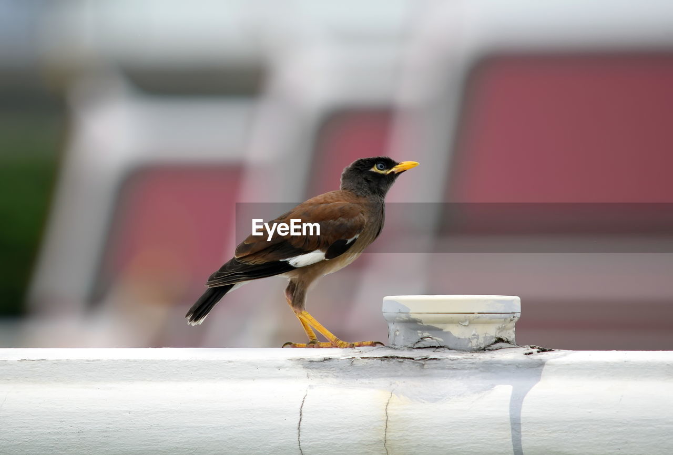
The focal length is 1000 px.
**Question:** Which one is farther, camera-wise: the white plastic cap or the common myna bird?
**Answer:** common myna bird

**Question:** how long is the thing, the common myna bird
I need it in cm. Number only.
**Answer:** 25.5

**Question:** The white plastic cap — real length in cm? Number only.
**Answer:** 9.8

**Question:** Let me know the length of the round plastic fitting at (450,320). I need it in cm. Number only.
**Answer:** 9.5

